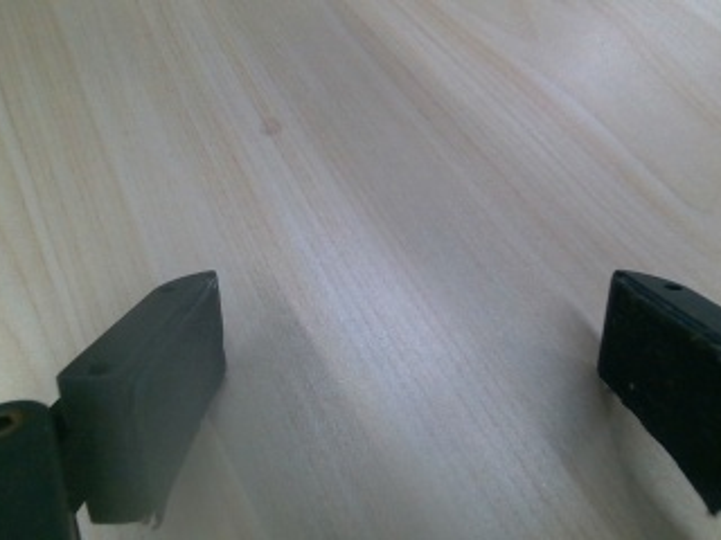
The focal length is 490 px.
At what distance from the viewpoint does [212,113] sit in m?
0.142

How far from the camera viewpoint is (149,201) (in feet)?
0.418

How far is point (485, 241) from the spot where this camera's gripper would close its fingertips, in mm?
24

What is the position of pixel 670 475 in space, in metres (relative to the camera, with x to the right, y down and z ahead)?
(0.059, 0.039, 0.091)

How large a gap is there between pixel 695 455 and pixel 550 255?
5.6 centimetres

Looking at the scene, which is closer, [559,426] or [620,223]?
[559,426]

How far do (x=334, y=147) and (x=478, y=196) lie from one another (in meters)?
0.041

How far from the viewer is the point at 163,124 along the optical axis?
140 mm

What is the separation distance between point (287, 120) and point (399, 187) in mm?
40

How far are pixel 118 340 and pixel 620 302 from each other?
79 mm

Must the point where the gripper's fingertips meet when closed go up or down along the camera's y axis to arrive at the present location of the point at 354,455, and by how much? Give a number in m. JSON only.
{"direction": "down", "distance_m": 0.030}

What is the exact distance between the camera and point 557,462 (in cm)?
9.4

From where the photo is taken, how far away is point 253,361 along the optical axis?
4.17 inches

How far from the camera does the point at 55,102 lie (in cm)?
14.7

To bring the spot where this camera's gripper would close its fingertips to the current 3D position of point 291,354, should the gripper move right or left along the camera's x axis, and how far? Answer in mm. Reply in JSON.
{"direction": "left", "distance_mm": 26}

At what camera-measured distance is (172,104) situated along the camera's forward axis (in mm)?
144

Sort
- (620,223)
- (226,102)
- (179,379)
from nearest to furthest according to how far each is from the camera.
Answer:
(179,379)
(620,223)
(226,102)

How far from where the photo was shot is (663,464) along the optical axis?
0.093 m

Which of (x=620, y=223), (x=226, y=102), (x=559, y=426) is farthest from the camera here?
(x=226, y=102)

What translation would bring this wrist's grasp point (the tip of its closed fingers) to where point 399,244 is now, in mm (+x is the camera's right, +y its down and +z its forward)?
(-1, -13, 6)

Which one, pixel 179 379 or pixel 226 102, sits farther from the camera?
pixel 226 102

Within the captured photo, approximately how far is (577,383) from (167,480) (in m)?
0.079

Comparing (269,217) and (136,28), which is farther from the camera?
(136,28)

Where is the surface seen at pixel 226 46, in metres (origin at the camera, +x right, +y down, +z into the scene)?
(-0.043, -0.072, 0.156)

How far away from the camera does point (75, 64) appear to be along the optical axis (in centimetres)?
15.4

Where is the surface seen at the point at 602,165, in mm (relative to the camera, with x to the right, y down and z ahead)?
(64, -28, 128)

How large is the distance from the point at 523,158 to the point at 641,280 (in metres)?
0.058
